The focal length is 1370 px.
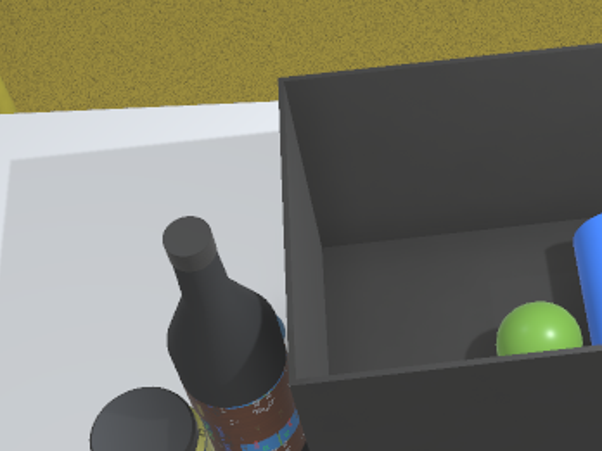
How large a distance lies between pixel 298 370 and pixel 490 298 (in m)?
0.296

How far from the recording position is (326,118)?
105.4 centimetres

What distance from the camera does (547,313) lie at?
1.045 metres

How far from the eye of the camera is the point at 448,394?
34.97 inches

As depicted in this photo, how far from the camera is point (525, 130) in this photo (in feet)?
3.518

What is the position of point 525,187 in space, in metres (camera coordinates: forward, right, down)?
(1.133, 0.186, -0.032)

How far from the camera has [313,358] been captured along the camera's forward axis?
1.006m

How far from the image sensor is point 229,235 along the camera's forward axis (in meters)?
1.218

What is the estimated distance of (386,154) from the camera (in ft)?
3.581

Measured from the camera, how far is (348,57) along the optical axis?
2.372 m

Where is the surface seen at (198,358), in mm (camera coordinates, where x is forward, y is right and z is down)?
(911, -67, 87)

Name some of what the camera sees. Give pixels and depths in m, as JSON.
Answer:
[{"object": "bottle", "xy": [234, 367], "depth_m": 0.912}]
